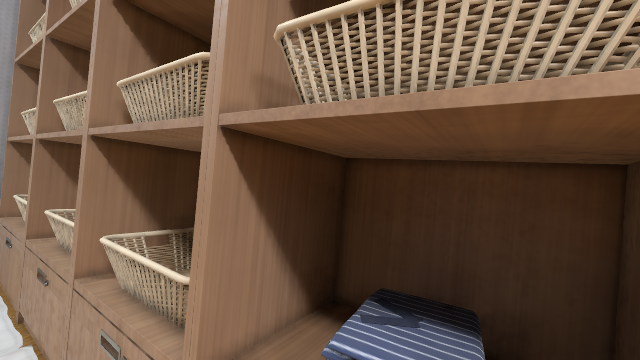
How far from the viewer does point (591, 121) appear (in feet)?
0.90

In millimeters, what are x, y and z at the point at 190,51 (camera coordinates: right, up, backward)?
(-505, 501, -1084)

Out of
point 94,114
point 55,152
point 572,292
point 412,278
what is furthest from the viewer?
point 55,152

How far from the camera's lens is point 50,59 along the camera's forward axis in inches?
48.14

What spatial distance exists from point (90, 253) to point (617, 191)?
1.33 meters

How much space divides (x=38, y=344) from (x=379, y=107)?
60.59 inches

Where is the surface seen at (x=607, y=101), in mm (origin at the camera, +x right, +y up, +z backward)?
(226, 62, -219)

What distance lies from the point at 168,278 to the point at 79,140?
0.88 metres

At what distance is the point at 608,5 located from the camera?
245 mm

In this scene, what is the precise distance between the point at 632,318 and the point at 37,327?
167.8 cm

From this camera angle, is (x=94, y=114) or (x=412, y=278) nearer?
(x=412, y=278)

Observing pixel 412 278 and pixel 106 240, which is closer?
pixel 412 278

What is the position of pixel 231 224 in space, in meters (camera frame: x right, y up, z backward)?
(-0.164, -0.083, -0.517)

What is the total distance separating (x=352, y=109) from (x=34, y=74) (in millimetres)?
2241

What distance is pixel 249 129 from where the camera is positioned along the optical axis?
1.620 ft

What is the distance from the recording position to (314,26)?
0.41m

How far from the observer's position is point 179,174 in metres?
1.08

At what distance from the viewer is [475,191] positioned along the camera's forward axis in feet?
2.15

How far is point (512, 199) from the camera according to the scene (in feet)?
2.01

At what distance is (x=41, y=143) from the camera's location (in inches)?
47.91

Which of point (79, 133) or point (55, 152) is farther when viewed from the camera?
point (55, 152)

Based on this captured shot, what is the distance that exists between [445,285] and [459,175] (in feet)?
0.89

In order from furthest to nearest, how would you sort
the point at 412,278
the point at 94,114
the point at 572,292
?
the point at 94,114 > the point at 412,278 > the point at 572,292
